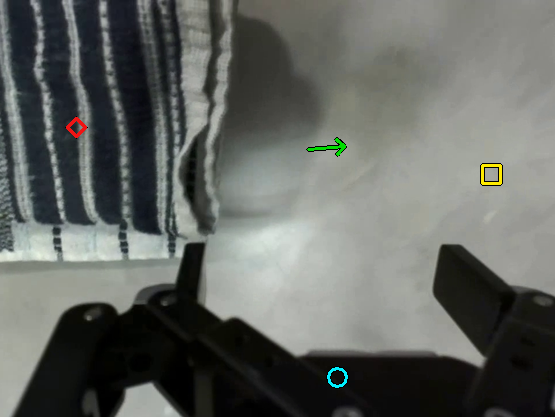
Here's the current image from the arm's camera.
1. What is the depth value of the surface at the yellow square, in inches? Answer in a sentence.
The surface at the yellow square lies at roughly 10.4 inches from the camera.
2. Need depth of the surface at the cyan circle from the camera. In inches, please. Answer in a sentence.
In camera coordinates, the surface at the cyan circle has a depth of 3.4 inches.
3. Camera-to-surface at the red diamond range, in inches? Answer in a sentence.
The surface at the red diamond sits 8.0 inches from the camera.
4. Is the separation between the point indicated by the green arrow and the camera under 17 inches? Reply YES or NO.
YES
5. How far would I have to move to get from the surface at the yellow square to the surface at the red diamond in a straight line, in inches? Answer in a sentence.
The segment joining the surface at the yellow square and the surface at the red diamond has a length of 9.2 inches.
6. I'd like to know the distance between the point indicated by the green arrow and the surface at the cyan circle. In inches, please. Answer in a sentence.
The segment joining the point indicated by the green arrow and the surface at the cyan circle has a length of 7.1 inches.
